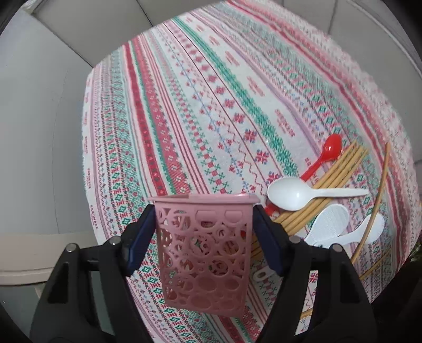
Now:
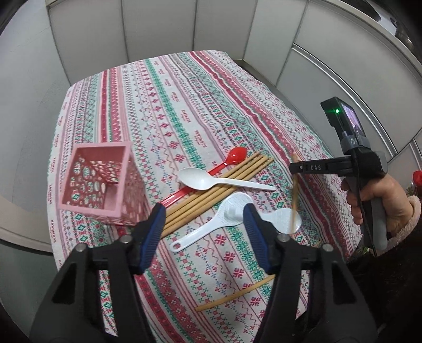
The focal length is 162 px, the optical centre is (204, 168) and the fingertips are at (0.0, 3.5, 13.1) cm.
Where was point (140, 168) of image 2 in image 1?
[208, 178]
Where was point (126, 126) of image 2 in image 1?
[173, 111]
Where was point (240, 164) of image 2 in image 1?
[337, 162]
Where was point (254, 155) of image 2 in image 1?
[350, 146]
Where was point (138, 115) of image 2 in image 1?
[186, 93]
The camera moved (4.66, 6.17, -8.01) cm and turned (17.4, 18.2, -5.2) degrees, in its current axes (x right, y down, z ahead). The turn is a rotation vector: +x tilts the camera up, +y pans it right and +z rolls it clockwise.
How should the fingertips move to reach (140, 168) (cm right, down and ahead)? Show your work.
Same point in image 1: (208, 178)
Lens distortion: small
Without the rotation = (208, 178) rotated by (-17.4, -18.2, 5.2) degrees = (150, 230)
Parallax in y = 230 − 168 = 62 px
Pixels from centre = 230 − 168 = 62 px
Depth = (focal length × move down − pixels from centre × move ahead) ÷ parallax = (162 × 6.17 − 62 × (-8.01)) ÷ 62 = (999.54 − (-496.62)) ÷ 62 = 1496.16 ÷ 62 = 24.1 cm
Right of the camera ≈ -10.1 cm
Down from the camera ≈ 0.1 cm
Offset = (right, down, depth) − fingertips = (-10.1, 0.1, 24.1) − (0.0, 3.5, 13.1) = (-10.1, -3.4, 11.0) cm
Would the fingertips close on that exact spot? no
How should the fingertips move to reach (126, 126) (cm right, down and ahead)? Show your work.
Same point in image 1: (173, 111)
Lens distortion: too large to triangulate
Estimated depth ≈ 28.9 cm
Right of the camera ≈ -15.5 cm
Down from the camera ≈ -8.3 cm
Offset = (right, down, depth) − fingertips = (-15.5, -8.3, 28.9) − (0.0, 3.5, 13.1) = (-15.5, -11.8, 15.8) cm
Would the fingertips close on that exact spot? no
